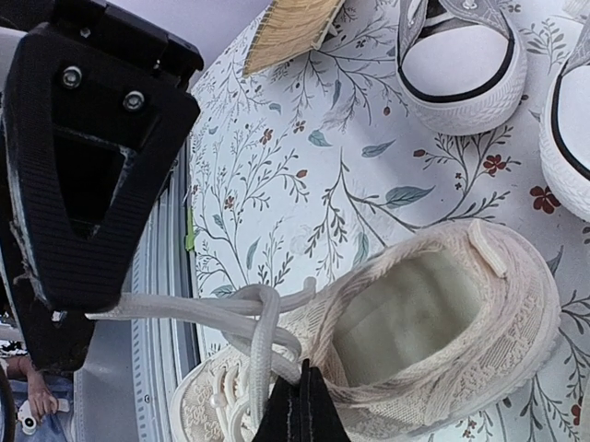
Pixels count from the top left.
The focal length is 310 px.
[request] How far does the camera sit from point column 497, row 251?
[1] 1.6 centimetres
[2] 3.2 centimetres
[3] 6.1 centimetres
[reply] 3
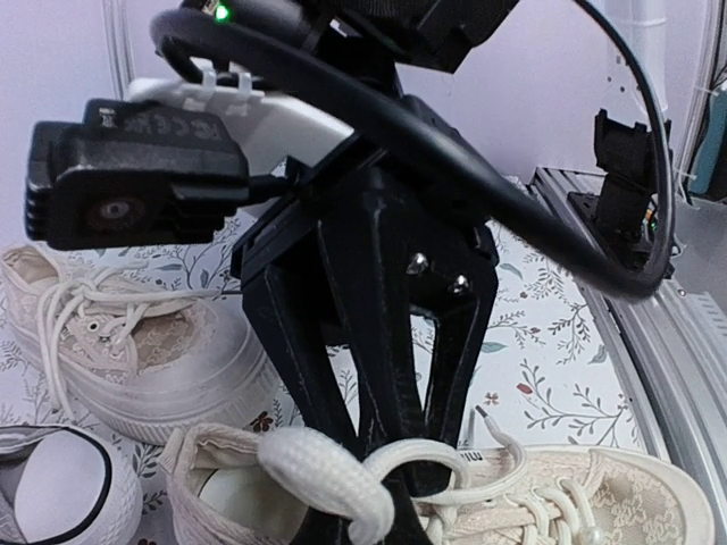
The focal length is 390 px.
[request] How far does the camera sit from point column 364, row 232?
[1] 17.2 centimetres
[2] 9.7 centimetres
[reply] 2
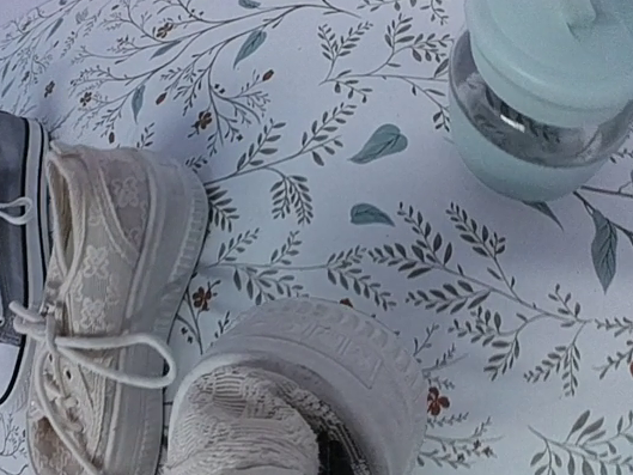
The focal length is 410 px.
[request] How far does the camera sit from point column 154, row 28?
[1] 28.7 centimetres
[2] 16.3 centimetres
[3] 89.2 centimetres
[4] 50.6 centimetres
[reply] 1
